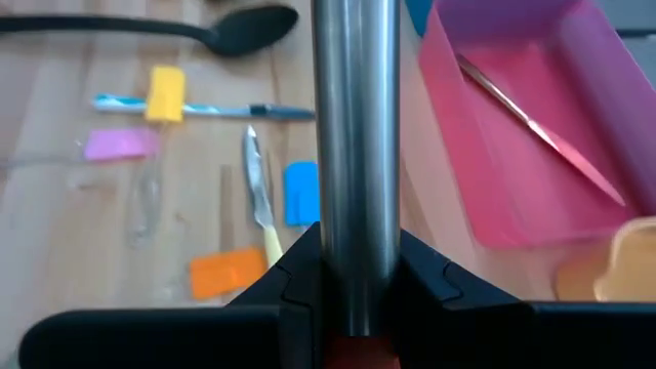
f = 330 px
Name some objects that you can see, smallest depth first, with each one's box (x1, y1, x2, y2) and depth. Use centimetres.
1. orange plastic clip: [190, 248, 268, 299], 26.0 cm
2. metal knife: [243, 125, 283, 268], 28.7 cm
3. yellow plastic clip: [145, 66, 186, 124], 31.3 cm
4. metal knife: [92, 94, 315, 121], 31.7 cm
5. metal knife: [457, 55, 625, 206], 34.2 cm
6. black spoon: [0, 5, 298, 57], 34.6 cm
7. pink plastic bin: [420, 0, 656, 248], 38.8 cm

